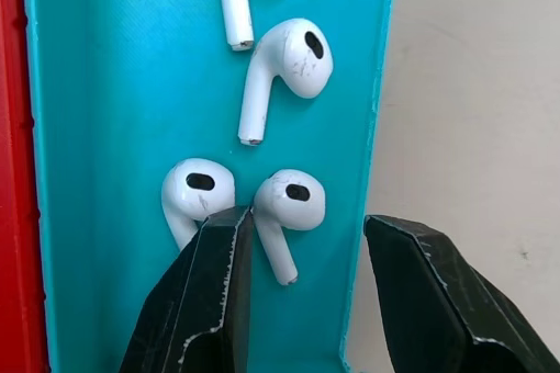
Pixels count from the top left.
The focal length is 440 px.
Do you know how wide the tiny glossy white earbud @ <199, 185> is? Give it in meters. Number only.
0.018
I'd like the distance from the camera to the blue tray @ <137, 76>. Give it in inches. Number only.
3.8
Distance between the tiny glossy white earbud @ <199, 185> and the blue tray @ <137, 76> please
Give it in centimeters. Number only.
2.8
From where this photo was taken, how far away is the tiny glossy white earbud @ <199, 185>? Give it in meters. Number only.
0.096
